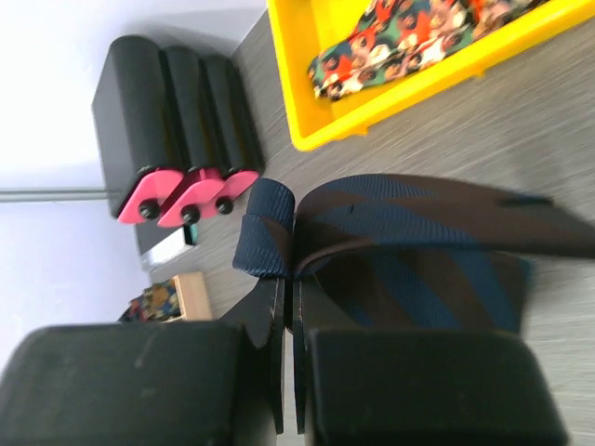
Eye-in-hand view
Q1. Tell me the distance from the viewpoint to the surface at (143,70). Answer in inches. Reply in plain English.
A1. I'd estimate 18.3 inches.

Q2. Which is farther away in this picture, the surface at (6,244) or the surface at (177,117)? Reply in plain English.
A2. Farther: the surface at (6,244)

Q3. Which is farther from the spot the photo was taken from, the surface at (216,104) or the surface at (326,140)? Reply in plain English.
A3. Farther: the surface at (216,104)

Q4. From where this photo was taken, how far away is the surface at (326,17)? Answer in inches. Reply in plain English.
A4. Roughly 16.6 inches.

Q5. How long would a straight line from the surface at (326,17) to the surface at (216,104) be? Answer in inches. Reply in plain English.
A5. That's roughly 7.7 inches.

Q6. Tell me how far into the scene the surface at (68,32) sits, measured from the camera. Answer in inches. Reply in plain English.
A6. 18.1 inches or so.

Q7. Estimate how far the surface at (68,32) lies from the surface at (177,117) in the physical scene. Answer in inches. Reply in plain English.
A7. It's about 6.7 inches.

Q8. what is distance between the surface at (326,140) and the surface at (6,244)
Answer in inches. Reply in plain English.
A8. Straight line: 33.6 inches.

